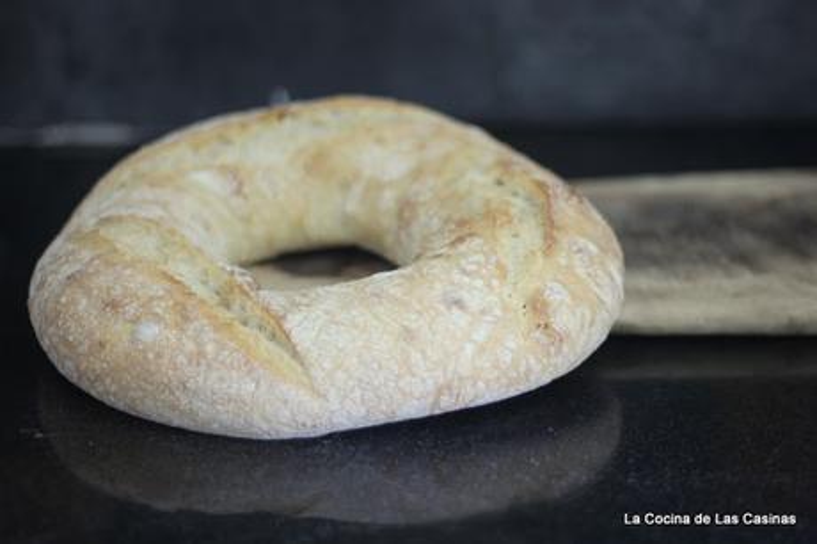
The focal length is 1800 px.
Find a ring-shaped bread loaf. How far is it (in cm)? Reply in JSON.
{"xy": [343, 338], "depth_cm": 78.4}
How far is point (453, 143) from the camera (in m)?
0.937
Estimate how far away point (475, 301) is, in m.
0.808
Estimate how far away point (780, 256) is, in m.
0.960
